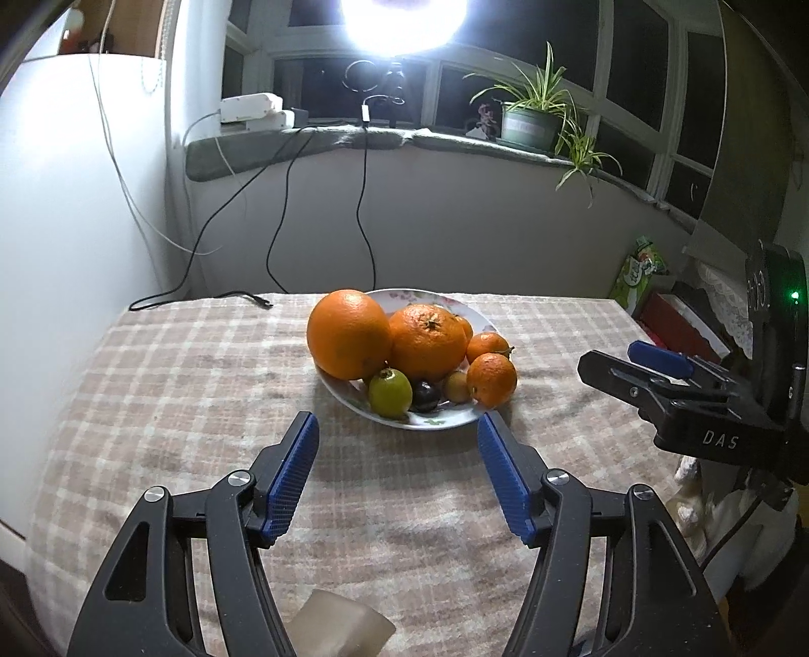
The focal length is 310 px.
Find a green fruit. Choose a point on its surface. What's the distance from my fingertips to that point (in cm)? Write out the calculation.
Where the fingertips would meet: pixel (398, 417), depth ≈ 13.1 cm
Green fruit: pixel (389, 388), depth ≈ 21.5 cm
Forward = object depth - fingertip depth = 21.5 - 13.1 = 8.4 cm
Right of the fingertips ≈ -0.7 cm
Down from the fingertips ≈ 0.2 cm
Distance = sqrt(forward^2 + right^2 + down^2) = sqrt(8.4^2 + (-0.7)^2 + 0.2^2) = 8.4 cm
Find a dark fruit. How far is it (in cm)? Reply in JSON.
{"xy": [425, 393], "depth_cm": 23.6}
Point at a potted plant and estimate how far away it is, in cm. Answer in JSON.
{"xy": [535, 117], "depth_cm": 53.0}
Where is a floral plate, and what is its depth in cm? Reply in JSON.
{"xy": [349, 393], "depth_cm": 23.8}
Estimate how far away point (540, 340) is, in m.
0.359
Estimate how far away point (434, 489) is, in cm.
20.5
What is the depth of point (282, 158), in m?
0.472
